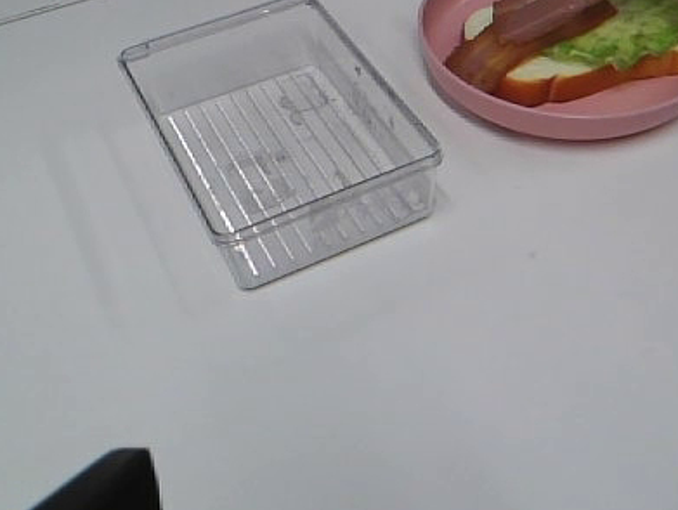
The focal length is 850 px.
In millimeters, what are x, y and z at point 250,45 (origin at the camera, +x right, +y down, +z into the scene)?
(-58, -139, 585)

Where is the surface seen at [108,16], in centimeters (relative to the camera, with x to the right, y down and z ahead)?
(-17.3, -18.0, 67.6)

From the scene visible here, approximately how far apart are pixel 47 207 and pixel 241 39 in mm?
164

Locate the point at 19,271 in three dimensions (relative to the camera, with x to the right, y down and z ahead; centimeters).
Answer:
(-17.8, 1.0, 50.4)

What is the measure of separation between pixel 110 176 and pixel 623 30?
13.52 inches

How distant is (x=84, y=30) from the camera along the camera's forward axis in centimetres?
66.6

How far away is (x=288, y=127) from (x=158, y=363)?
0.192 metres

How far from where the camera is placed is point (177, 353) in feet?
1.485

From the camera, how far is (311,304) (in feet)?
1.523

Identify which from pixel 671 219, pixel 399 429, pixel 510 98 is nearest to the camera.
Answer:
pixel 399 429

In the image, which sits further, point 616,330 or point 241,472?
point 616,330

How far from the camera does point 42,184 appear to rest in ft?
1.814

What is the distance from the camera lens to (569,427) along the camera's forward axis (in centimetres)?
39.6

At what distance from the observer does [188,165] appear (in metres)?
0.550

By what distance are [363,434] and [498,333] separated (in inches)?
3.51

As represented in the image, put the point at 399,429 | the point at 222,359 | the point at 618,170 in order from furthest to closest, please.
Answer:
1. the point at 618,170
2. the point at 222,359
3. the point at 399,429

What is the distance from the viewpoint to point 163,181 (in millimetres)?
544

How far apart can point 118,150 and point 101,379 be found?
179mm

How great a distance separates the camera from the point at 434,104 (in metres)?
0.568

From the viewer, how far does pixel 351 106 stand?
56.9 centimetres

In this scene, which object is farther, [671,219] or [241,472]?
[671,219]

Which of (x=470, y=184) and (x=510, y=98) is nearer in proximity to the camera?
(x=470, y=184)

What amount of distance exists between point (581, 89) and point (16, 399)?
37.7 centimetres
